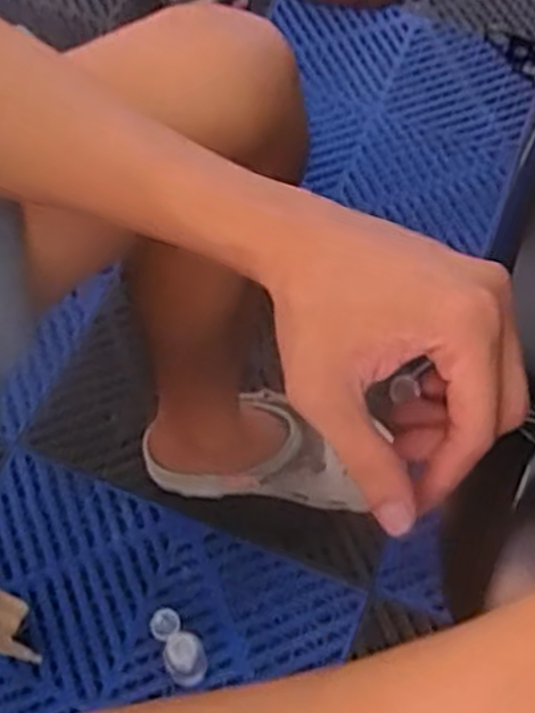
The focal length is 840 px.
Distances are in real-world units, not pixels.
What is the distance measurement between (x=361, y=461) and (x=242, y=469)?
1.679 ft

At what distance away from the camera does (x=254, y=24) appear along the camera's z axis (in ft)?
1.451

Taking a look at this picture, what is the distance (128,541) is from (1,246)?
502 millimetres

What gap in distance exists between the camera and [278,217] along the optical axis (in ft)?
1.114

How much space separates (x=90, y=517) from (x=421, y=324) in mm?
640

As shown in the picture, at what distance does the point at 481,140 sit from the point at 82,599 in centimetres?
76.0

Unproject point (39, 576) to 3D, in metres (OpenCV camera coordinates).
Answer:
(-0.226, 0.218, 0.841)

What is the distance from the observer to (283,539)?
0.863 metres

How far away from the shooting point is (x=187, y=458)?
0.829 metres

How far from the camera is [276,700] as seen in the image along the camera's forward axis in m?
0.275

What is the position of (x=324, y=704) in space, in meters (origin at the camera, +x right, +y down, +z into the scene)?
(0.018, 0.111, 0.269)

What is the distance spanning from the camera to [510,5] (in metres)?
1.240

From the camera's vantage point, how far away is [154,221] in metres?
0.363

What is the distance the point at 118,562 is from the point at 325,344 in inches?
23.63

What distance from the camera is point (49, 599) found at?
0.832 meters

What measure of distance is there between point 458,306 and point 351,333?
40 millimetres

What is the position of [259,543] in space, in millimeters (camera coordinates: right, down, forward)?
(-8, 191, 862)

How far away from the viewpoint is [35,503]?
2.873 feet
